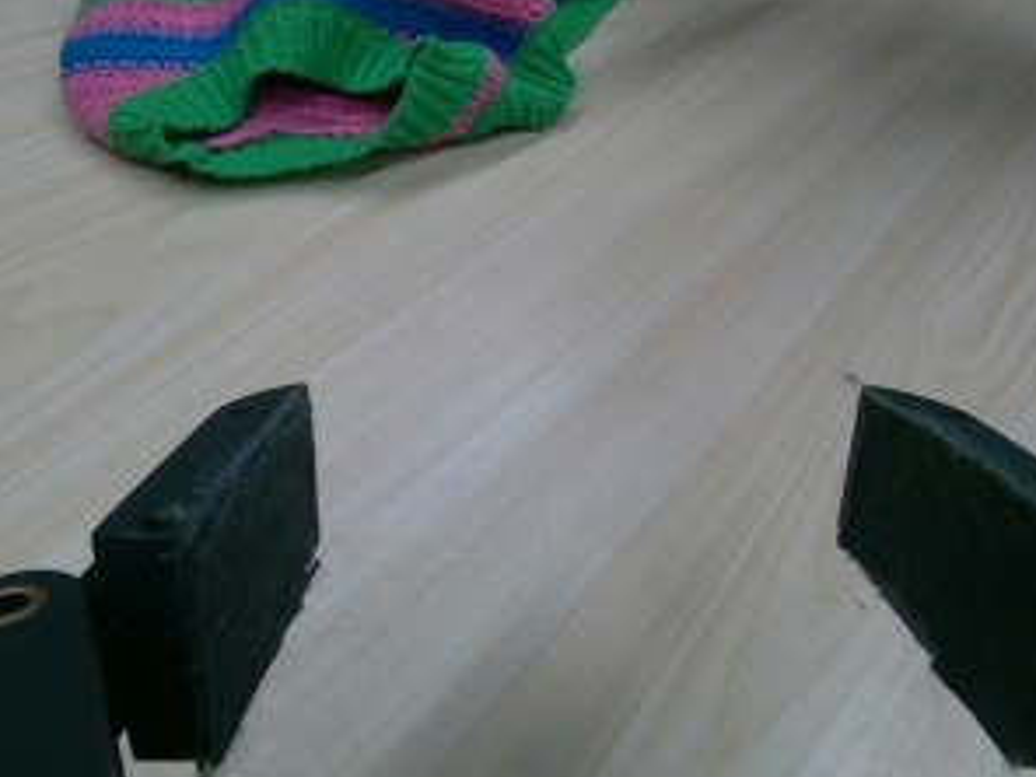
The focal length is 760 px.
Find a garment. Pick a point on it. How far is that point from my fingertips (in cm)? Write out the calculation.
Where the fingertips would meet: pixel (583, 428), depth ~ 11.2 cm
Garment: pixel (313, 54), depth ~ 22.3 cm
Forward = object depth - fingertip depth = 22.3 - 11.2 = 11.1 cm
Right of the fingertips ~ -6.9 cm
Down from the fingertips ~ -10.4 cm
Total distance = sqrt(forward**2 + right**2 + down**2) = sqrt(11.1**2 + (-6.9)**2 + (-10.4)**2) = 16.7 cm
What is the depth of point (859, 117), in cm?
27.9
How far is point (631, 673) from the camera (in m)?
0.142
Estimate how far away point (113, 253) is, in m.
0.198
